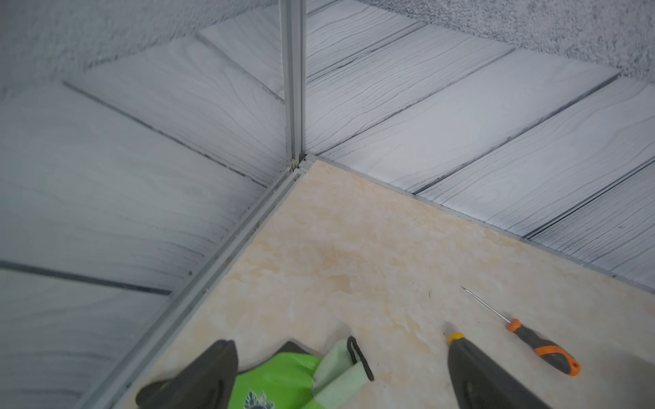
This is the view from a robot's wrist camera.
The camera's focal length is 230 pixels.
Work out how far the green glove seen at column 276, row 372 is from point column 457, row 182.
~40.9 cm
Need to know how much deeper point column 195, row 186 is than the green glove seen at column 276, row 372.
~6.7 cm
What is the depth value of point column 76, row 89?
~18.7 cm
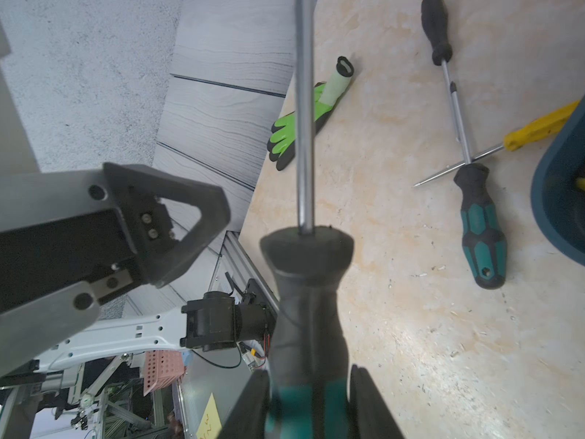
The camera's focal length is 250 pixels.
Work out how far point column 490, row 111 is from point column 378, row 356.
~27.8 cm
Need to know how much deeper point column 344, row 33 is than point column 469, row 412.
~23.8 cm
What is the depth value of point column 490, row 111?
~23.9 cm
